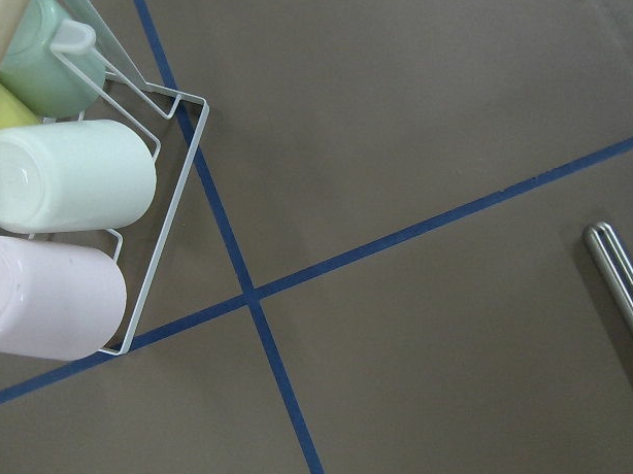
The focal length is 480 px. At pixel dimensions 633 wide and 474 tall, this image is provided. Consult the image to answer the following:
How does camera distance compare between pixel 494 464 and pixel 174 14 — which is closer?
pixel 494 464

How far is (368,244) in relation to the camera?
412 mm

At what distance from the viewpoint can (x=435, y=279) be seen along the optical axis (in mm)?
406

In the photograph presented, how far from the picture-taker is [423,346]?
15.63 inches

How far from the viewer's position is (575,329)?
39.8 cm

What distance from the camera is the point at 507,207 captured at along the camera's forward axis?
0.42 m

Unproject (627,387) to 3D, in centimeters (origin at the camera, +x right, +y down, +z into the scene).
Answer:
(25.4, 12.4, 39.0)

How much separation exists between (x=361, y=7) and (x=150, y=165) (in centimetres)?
25.8

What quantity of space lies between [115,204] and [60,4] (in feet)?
0.42

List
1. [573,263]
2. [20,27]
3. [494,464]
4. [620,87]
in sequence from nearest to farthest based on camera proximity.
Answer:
[20,27] < [494,464] < [573,263] < [620,87]

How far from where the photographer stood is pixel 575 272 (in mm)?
406

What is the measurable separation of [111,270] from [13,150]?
0.09 m

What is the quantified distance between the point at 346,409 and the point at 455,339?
106 mm

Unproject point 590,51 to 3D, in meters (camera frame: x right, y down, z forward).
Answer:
(0.252, -0.172, 0.440)

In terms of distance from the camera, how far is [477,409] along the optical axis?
388 mm

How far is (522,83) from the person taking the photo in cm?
43.5

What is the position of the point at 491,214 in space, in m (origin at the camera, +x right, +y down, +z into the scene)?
(0.151, -0.019, 0.415)

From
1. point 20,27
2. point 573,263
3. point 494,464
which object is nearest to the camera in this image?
point 20,27

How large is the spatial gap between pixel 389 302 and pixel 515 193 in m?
0.15

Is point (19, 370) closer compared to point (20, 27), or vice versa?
point (20, 27)

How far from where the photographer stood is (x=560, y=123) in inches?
16.86

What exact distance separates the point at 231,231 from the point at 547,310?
27.6 centimetres

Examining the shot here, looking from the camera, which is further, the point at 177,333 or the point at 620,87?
the point at 620,87
